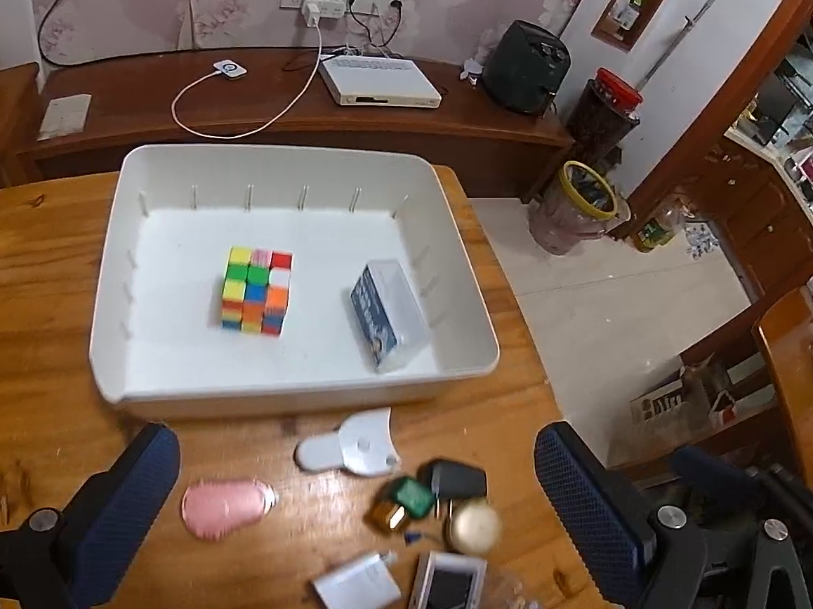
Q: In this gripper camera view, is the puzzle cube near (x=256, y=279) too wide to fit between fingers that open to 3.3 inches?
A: No
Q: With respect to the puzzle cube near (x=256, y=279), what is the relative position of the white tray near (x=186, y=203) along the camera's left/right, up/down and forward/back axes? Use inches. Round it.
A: left: 4 / up: 3 / forward: 3
